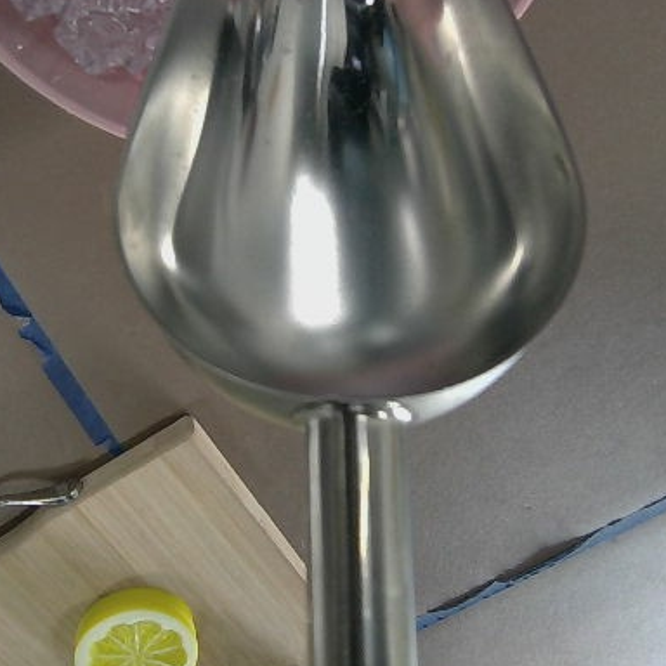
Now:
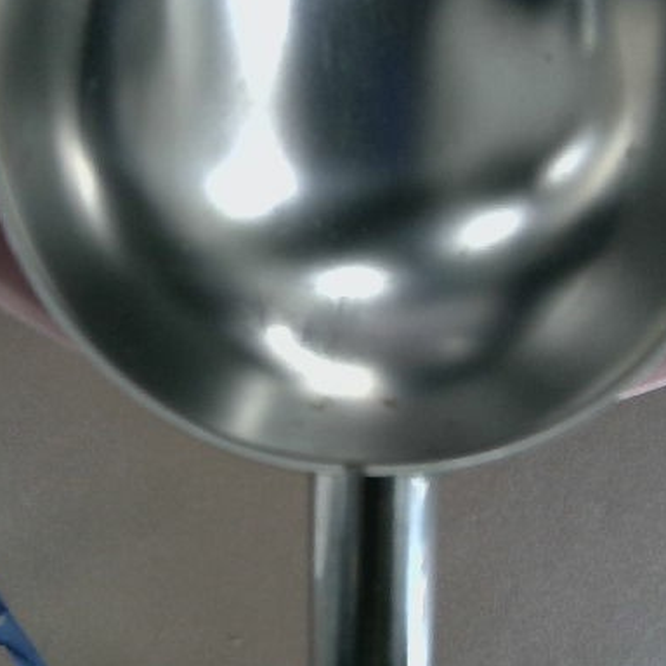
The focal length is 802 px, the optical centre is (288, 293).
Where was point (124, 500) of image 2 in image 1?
[110, 236]
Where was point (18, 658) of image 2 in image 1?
[39, 348]
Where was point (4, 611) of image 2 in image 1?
[29, 316]
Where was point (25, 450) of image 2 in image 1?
[43, 202]
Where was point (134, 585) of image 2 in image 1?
[117, 295]
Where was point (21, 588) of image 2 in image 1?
[41, 300]
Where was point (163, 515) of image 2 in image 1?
hidden
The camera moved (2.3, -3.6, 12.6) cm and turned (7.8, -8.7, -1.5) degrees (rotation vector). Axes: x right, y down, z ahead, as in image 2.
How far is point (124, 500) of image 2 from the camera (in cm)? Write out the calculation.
Same point in image 1: (110, 236)
Lens distortion: small
Corrected for the turn = (110, 236) rotated by (-7.8, 8.7, 1.5) degrees = (235, 343)
Shift in y = 343 - 500 = -157 px
Pixels from centre = 343 - 293 = 50 px
Depth = (focal length * move down - pixels from centre * move ahead) / shift = (802 * (-3.6) - 50 * 12.6) / (-157) = (-2887.2 - 630) / (-157) = -3517.2 / (-157) = 22.4 cm
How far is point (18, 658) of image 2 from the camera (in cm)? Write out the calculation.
Same point in image 1: (39, 348)
Lens distortion: small
Corrected for the turn = (39, 348) rotated by (-7.8, 8.7, 1.5) degrees = (162, 451)
Shift in y = 451 - 658 = -207 px
Pixels from centre = 451 - 293 = 158 px
Depth = (focal length * move down - pixels from centre * move ahead) / shift = (802 * (-3.6) - 158 * 12.6) / (-207) = (-2887.2 - 1990.8) / (-207) = -4878 / (-207) = 23.6 cm
